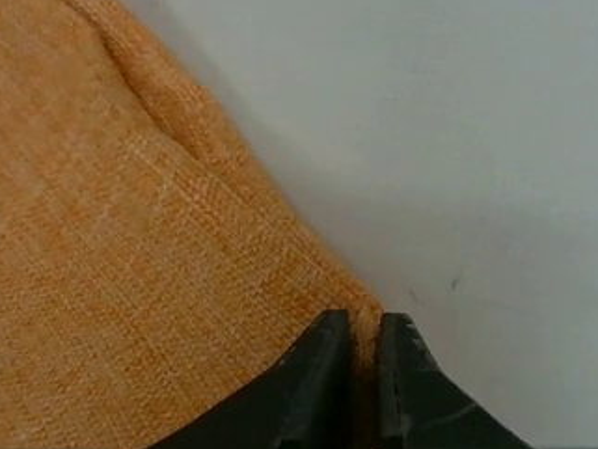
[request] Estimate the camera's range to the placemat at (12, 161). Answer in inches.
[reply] About 8.1 in.
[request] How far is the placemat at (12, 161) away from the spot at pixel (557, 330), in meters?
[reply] Close to 0.147 m.
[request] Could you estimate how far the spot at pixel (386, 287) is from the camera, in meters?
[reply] About 0.179 m from the camera.
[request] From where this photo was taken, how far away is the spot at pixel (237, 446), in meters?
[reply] About 0.080 m from the camera.
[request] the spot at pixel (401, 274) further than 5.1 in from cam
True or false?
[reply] true
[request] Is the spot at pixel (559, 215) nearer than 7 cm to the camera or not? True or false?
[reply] false
